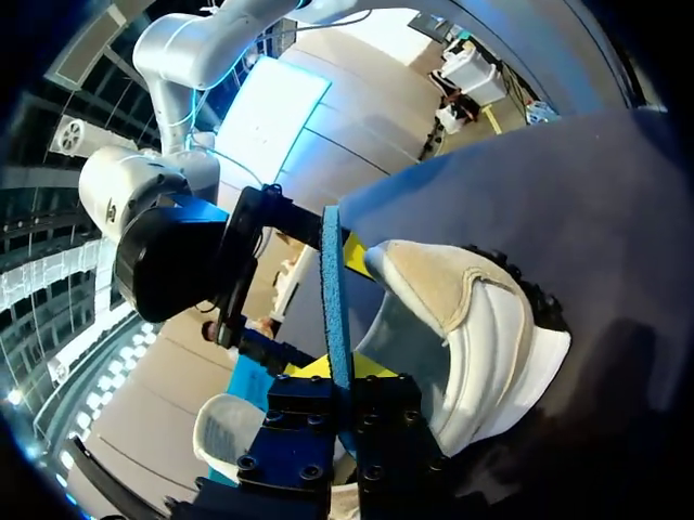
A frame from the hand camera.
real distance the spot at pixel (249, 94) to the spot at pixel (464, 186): 6 ft
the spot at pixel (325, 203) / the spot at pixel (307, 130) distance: 2 ft
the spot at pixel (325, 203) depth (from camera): 7 ft
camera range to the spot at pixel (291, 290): 6 ft
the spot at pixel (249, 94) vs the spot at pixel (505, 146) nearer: the spot at pixel (505, 146)
